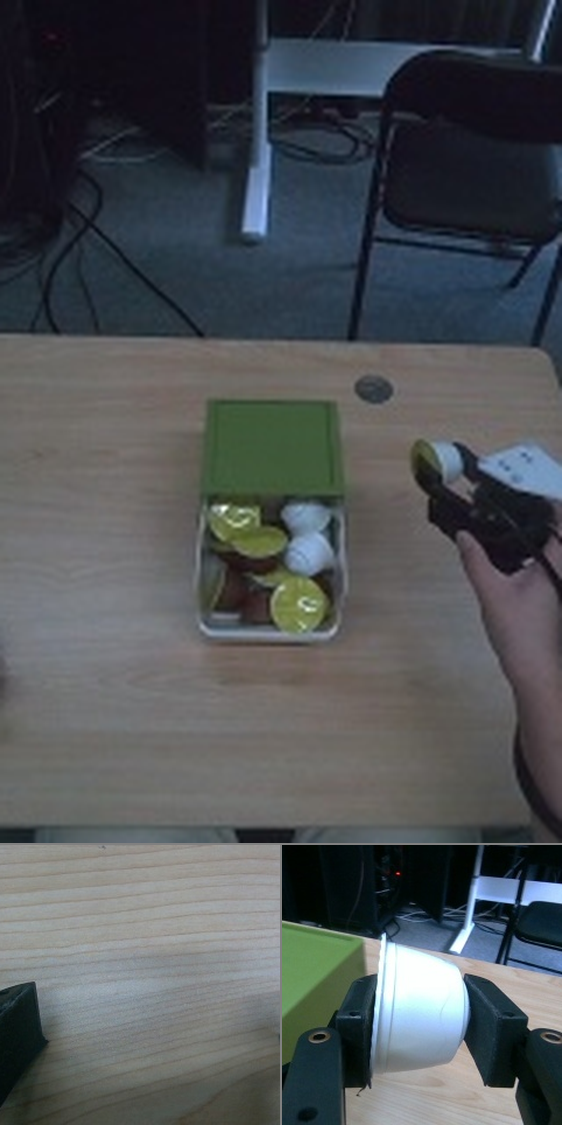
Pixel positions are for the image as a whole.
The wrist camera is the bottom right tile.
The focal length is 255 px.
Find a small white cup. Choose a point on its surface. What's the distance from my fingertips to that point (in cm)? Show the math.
Where the fingertips would meet: at (414, 999), depth ≈ 11.2 cm
Small white cup: at (416, 1012), depth ≈ 7.9 cm
Forward = object depth - fingertip depth = 7.9 - 11.2 = -3.3 cm
Right of the fingertips ≈ -0.2 cm
Down from the fingertips ≈ 0.2 cm
Total distance = sqrt(forward^2 + right^2 + down^2) = sqrt((-3.3)^2 + (-0.2)^2 + 0.2^2) = 3.3 cm
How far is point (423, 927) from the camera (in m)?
1.982
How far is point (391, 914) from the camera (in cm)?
195.2
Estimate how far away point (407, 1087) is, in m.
0.253
